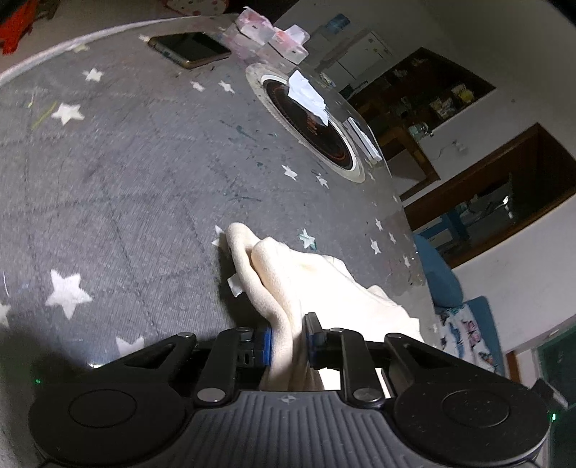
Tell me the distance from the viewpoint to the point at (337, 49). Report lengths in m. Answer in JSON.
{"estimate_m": 3.49}
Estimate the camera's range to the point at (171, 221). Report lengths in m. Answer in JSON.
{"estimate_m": 0.16}
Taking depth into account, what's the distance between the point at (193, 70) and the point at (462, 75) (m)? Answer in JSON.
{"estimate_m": 3.96}
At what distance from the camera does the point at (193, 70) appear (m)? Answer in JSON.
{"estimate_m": 0.26}
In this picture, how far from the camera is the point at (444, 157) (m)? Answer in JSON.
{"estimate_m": 2.33}
